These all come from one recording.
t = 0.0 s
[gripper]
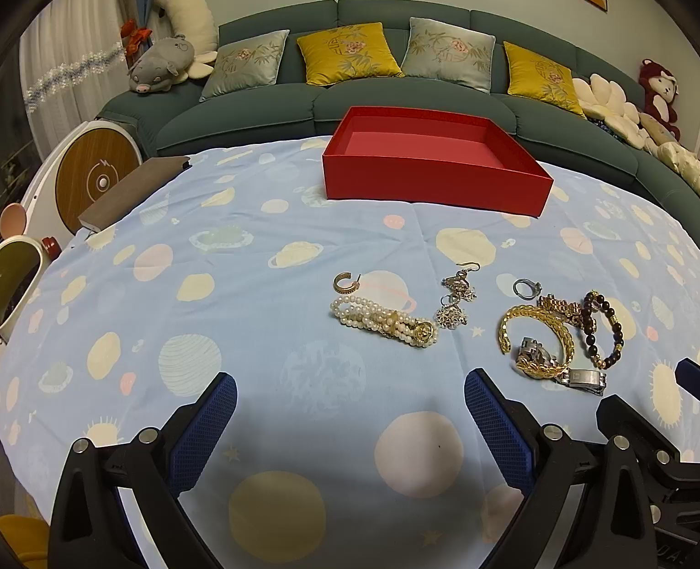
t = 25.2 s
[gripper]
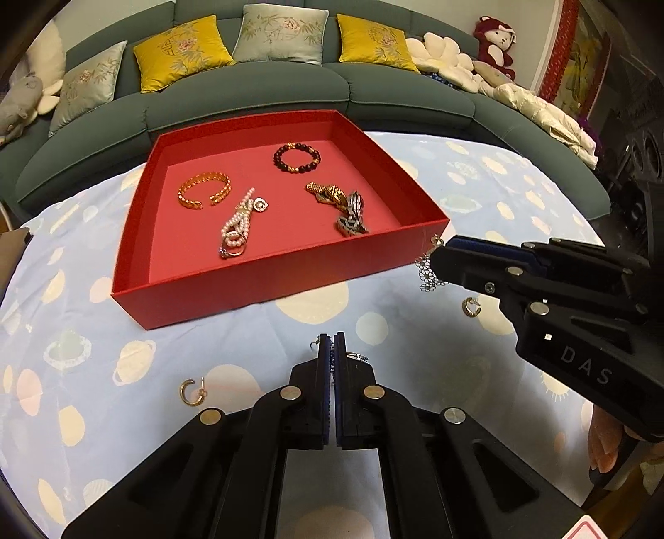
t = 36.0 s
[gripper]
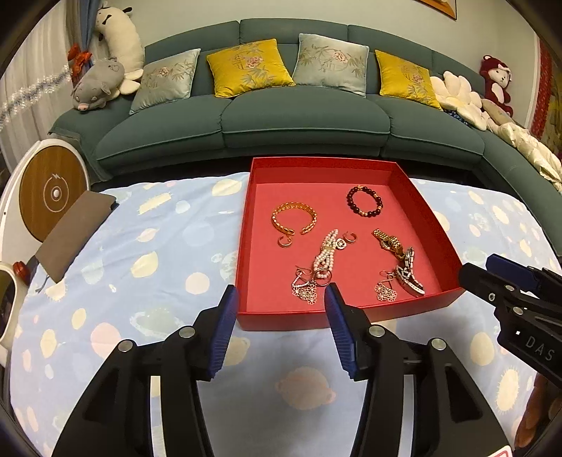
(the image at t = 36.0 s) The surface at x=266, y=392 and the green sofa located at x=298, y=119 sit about 842 mm from each other.
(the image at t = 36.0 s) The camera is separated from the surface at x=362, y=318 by 84 mm.
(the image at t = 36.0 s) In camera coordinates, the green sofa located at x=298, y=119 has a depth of 755 mm.
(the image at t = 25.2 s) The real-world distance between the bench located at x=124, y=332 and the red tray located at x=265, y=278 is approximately 126 mm.
